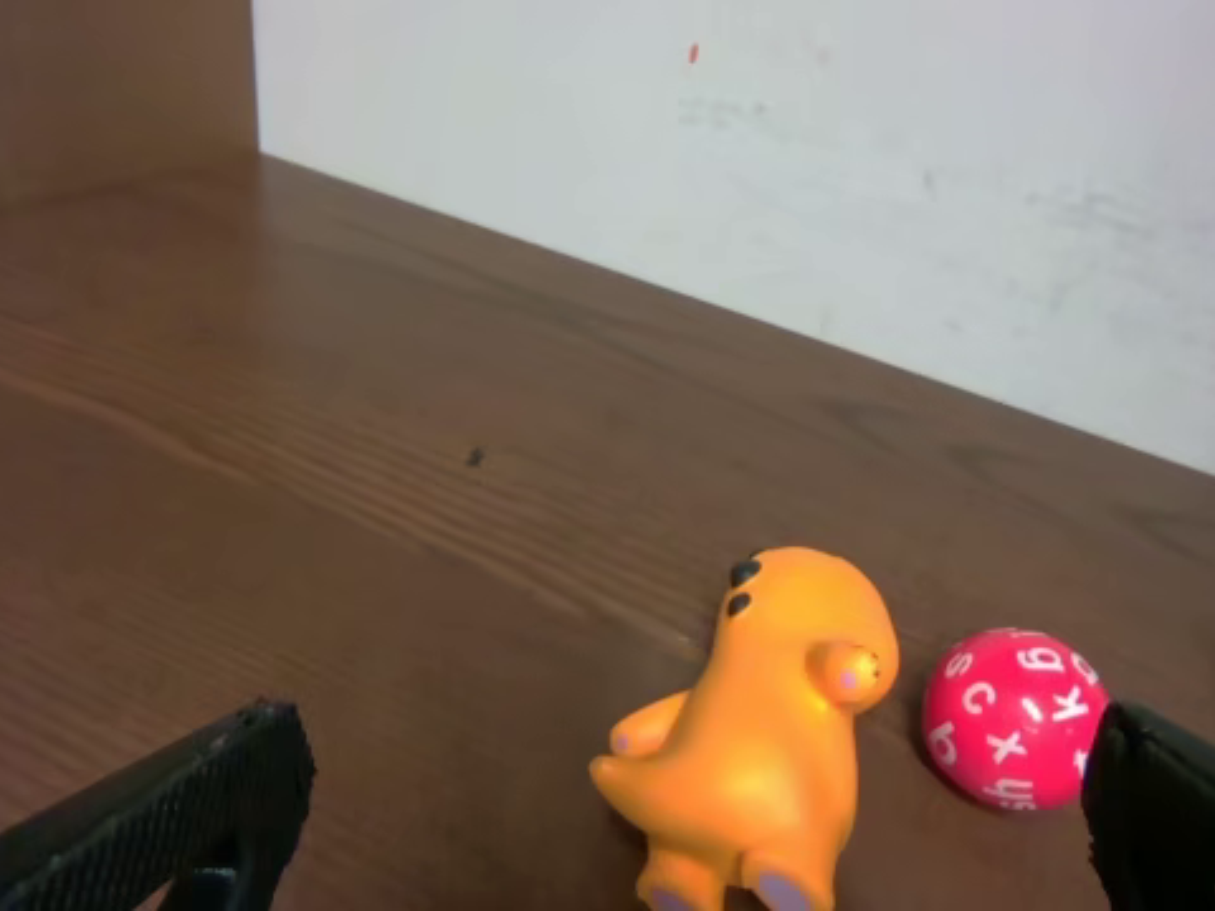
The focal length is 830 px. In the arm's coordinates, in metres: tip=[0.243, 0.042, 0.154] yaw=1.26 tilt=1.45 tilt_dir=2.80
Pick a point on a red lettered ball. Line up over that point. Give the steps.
Red lettered ball: at (1013, 692)
Spot straight below the gripper: below the picture
Error right in the picture ≈ 0.144 m
Error up in the picture ≈ 0.133 m
Picture right, in the arm's axes = (cos(yaw), sin(yaw)) = (cos(1.26), sin(1.26)) = (0.306, 0.952)
Picture up, in the arm's axes = (-sin(yaw), cos(yaw)) = (-0.952, 0.306)
Move = error right × picture right + error up × picture up = 0.144 × (0.306, 0.952) + 0.133 × (-0.952, 0.306) = (-0.083, 0.178) m
Target = tip + move = (0.243, 0.042) + (-0.083, 0.178) = (0.160, 0.220) m
Length of the move = √((-0.083)² + 0.178²) = 0.196 m
Already lined up (within 0.02 m)? 0.196 ≥ 0.02, so no
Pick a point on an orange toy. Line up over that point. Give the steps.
Orange toy: at (732, 770)
Spot straight below the gripper: below the picture
Error right in the picture ≈ 0.039 m
Error up in the picture ≈ 0.079 m
Picture right, in the arm's axes = (cos(yaw), sin(yaw)) = (cos(1.26), sin(1.26)) = (0.306, 0.952)
Picture up, in the arm's axes = (-sin(yaw), cos(yaw)) = (-0.952, 0.306)
Move = error right × picture right + error up × picture up = 0.039 × (0.306, 0.952) + 0.079 × (-0.952, 0.306) = (-0.063, 0.061) m
Target = tip + move = (0.243, 0.042) + (-0.063, 0.061) = (0.180, 0.103) m
Length of the move = √((-0.063)² + 0.061²) = 0.088 m
Already lined up (within 0.02 m)? 0.088 ≥ 0.02, so no
